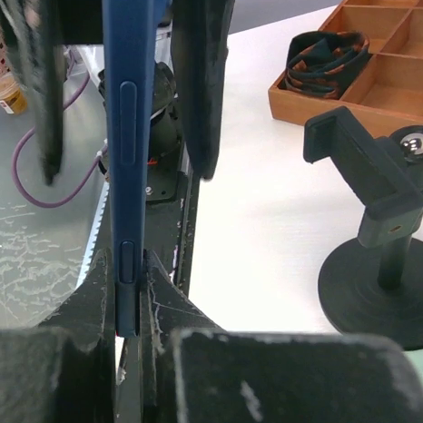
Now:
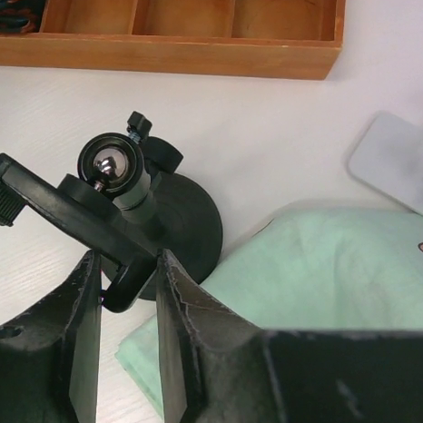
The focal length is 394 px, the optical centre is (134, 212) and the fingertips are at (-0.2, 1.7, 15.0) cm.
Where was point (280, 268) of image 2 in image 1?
out of view
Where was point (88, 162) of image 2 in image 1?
[397, 139]
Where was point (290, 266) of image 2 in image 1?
out of view
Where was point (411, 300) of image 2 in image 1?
out of view
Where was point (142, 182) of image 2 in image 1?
out of view
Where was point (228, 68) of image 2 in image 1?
out of view
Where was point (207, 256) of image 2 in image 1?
out of view
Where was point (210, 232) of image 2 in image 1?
out of view
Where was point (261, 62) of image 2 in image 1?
out of view
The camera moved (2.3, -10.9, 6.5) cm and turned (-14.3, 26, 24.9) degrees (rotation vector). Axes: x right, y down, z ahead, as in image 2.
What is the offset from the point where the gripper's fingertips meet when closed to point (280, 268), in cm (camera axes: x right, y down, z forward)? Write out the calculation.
Same point in image 1: out of view, so can't triangulate
Depth by eye ~ 31.2 cm
Right of the camera = (x - centre x) * depth / focal length = (280 - 134) * 31.2 / 394 = 11.6 cm
Down from the camera = (y - centre y) * depth / focal length = (268 - 212) * 31.2 / 394 = 4.4 cm
Offset = (right, down, depth) - fingertips = (11.6, 4.4, 31.2) - (-0.2, 1.7, 15.0) = (11.8, 2.7, 16.2) cm
Would closing now pinch that exact spot? no
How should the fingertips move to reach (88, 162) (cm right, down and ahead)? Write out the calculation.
Same point in image 1: (397, 139)
Lens distortion: small
With the camera's turn undone = (397, 139) rotated by (14.3, -26, -24.9) degrees = (136, -13)
Disparity in y = -13 - 162 = -175 px
Pixels from centre = -13 - 212 = -225 px
Depth = (focal length * move down - pixels from centre * move ahead) / disparity = (394 * (-10.9) - (-225) * 6.5) / (-175) = (-4294.6 - (-1462.5)) / (-175) = -2832.1 / (-175) = 16.2 cm
Right of the camera = (x - centre x) * depth / focal length = (88 - 134) * 16.2 / 394 = -1.9 cm
Down from the camera = (y - centre y) * depth / focal length = (162 - 212) * 16.2 / 394 = -2.1 cm
Offset = (right, down, depth) - fingertips = (-1.9, -2.1, 16.2) - (-0.2, 1.7, 15.0) = (-1.7, -3.8, 1.2) cm
Would closing now pinch that exact spot? no
